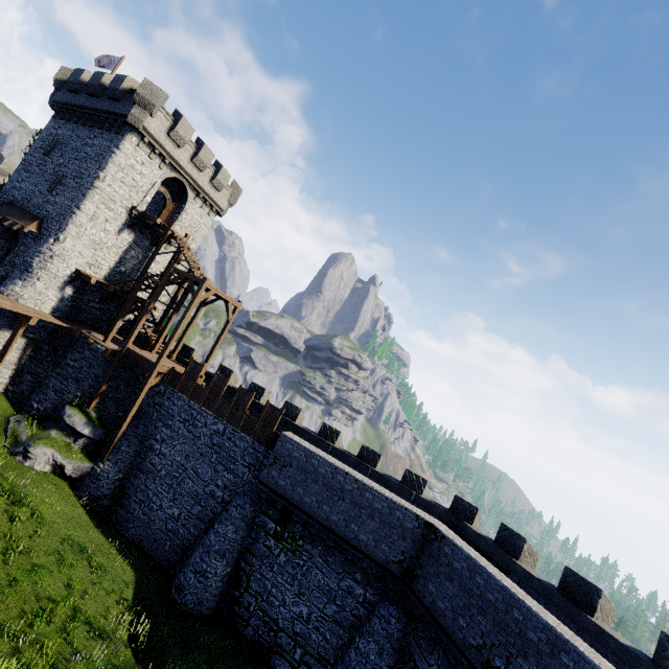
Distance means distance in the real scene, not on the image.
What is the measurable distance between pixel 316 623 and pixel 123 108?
108 ft

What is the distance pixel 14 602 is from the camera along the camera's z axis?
10.9 m

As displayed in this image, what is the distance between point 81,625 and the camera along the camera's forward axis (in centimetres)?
1172

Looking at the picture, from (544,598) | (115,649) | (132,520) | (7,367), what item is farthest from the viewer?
(7,367)

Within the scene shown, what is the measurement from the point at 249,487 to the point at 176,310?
12952mm

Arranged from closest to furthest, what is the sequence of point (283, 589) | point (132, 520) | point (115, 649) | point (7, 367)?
point (115, 649) → point (283, 589) → point (132, 520) → point (7, 367)

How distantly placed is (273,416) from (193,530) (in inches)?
285

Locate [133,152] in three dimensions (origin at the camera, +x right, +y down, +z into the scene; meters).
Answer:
(-14.26, -12.93, 23.70)

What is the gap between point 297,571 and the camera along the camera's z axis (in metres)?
15.8

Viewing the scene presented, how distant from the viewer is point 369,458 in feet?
65.4

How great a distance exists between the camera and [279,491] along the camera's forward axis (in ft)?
54.0

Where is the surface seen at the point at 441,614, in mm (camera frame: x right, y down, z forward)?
(3934, 10266, 12281)

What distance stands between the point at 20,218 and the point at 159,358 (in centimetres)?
1483

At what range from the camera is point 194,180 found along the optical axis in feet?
92.3

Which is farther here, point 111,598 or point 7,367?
point 7,367

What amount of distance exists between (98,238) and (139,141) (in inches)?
295

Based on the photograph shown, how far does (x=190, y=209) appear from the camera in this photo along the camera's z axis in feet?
96.5

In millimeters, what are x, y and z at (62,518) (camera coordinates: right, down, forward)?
(-12993, 8803, 15961)

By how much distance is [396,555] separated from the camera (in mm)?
14359

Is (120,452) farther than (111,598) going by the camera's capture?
Yes

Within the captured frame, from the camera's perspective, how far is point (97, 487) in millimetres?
18562

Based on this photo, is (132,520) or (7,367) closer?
(132,520)

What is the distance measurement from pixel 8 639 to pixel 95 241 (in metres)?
22.1
